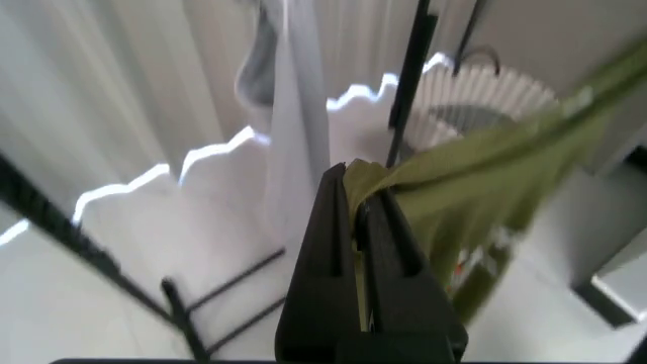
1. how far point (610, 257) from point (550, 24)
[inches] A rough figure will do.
37
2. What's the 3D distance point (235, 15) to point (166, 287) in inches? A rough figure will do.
35
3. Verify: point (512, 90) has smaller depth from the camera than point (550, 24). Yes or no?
yes
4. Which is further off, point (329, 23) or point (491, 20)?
point (491, 20)
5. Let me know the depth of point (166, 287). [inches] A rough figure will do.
40
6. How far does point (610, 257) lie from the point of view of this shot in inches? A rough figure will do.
45
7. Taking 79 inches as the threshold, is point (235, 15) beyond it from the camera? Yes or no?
no
